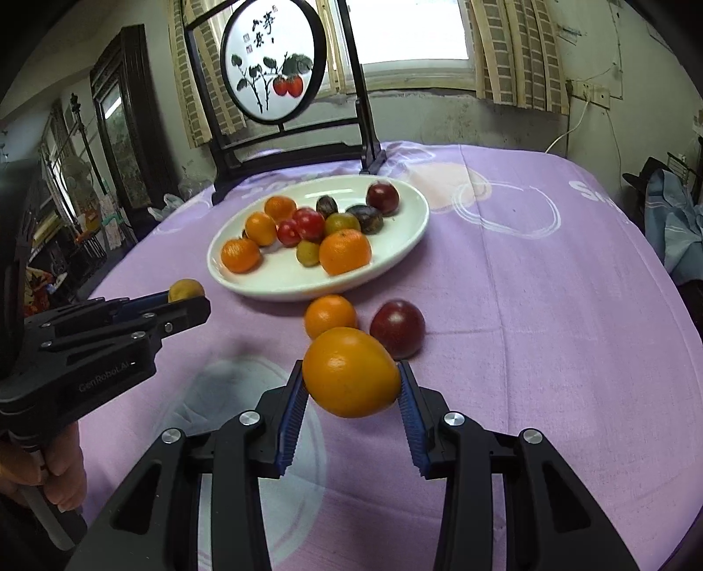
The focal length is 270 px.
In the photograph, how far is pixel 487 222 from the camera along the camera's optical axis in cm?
27.2

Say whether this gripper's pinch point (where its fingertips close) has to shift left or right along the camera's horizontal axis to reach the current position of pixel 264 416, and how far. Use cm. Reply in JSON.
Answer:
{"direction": "left", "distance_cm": 3.0}

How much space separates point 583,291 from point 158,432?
389 mm

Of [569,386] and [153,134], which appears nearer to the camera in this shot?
[569,386]

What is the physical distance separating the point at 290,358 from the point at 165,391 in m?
0.127

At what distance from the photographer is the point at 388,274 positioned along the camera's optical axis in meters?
0.248

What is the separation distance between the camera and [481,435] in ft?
0.215

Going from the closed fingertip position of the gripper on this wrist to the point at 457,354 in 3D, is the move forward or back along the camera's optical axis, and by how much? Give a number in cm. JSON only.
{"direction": "forward", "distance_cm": 4.9}

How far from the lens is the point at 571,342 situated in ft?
0.504

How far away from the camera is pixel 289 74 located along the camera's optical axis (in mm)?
333

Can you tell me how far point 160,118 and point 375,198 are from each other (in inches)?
65.38

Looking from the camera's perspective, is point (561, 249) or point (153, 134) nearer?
point (561, 249)

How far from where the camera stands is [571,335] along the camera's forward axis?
158 millimetres

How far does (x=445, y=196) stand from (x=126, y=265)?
0.567 meters

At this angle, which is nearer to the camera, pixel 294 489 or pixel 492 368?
pixel 294 489

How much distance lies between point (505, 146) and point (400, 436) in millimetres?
1100

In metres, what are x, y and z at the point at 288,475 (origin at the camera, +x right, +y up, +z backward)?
(-0.039, -0.107, -0.136)

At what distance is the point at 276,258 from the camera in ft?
0.951

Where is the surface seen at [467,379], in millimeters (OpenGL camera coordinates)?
(76, -53, -163)

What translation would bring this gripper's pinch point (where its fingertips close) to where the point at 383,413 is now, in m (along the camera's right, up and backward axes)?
(0.018, -0.035, -0.029)

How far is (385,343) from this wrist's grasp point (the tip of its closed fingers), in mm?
48

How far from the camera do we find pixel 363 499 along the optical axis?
120 mm

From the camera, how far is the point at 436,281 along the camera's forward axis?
231 mm

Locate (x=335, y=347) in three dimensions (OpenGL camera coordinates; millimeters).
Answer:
(-7, -18, -102)

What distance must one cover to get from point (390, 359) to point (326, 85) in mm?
1172

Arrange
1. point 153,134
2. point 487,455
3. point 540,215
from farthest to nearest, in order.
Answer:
1. point 153,134
2. point 540,215
3. point 487,455

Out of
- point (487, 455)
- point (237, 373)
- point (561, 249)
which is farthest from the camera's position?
point (561, 249)
